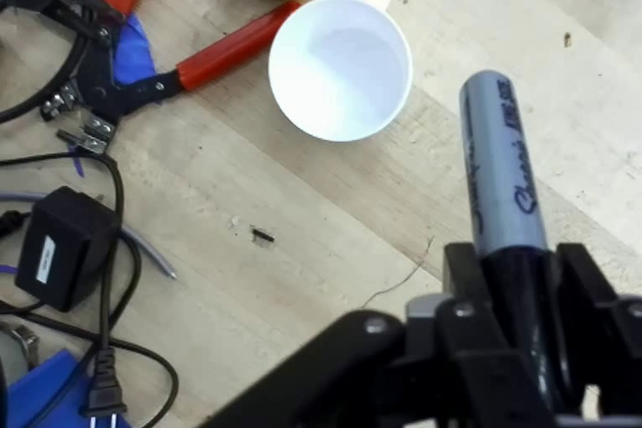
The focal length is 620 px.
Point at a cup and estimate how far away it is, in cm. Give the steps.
Pixel: (340, 70)
Endpoints: (268, 63), (409, 45)
Size in the image = √((409 − 268)² + (63 − 45)²) = 142 px
Physical size ≈ 7.3 cm
Distance from the camera = focal length × physical size ÷ size in the image = 620 × 7.3 ÷ 142 = 31.9 cm
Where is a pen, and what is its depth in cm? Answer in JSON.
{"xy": [502, 162], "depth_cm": 18.4}
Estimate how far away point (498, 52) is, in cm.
38.9
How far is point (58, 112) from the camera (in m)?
0.384
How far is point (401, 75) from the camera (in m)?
0.320
